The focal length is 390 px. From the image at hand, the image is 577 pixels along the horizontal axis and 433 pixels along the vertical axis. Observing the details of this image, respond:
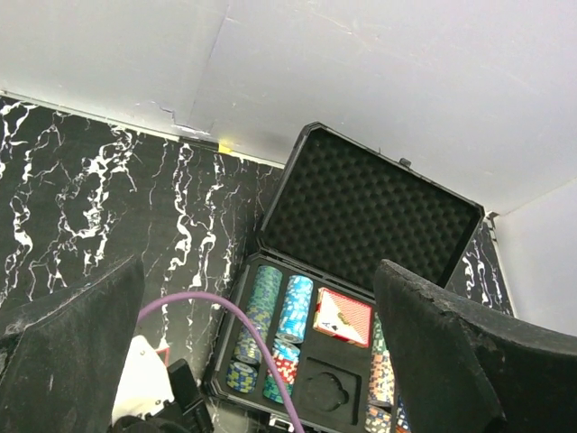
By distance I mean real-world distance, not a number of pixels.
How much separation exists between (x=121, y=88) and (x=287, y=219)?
344 millimetres

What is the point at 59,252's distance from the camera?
515mm

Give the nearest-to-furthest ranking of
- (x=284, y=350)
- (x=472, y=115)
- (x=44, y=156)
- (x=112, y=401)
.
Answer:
(x=112, y=401), (x=284, y=350), (x=44, y=156), (x=472, y=115)

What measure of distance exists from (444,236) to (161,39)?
1.788 feet

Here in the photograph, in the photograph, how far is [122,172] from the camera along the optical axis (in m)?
0.61

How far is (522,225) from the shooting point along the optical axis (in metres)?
0.94

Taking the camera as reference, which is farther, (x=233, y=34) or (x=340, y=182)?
(x=340, y=182)

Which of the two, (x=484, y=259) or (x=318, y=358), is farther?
(x=484, y=259)

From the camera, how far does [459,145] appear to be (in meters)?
0.77

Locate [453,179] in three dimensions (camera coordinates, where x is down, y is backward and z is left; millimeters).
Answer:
(-80, -864, -356)

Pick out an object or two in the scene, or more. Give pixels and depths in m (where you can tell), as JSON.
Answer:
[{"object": "purple cable", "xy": [254, 332]}, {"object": "tray", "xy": [335, 390], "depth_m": 0.563}, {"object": "deck", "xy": [343, 316], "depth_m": 0.594}]

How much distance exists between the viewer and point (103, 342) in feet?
0.36

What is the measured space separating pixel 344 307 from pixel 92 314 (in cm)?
53.2

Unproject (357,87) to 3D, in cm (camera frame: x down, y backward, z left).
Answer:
(-20.9, -64.0, -11.1)

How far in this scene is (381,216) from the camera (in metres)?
0.65

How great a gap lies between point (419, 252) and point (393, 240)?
0.172ft

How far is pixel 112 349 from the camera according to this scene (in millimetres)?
115

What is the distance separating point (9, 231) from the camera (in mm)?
499
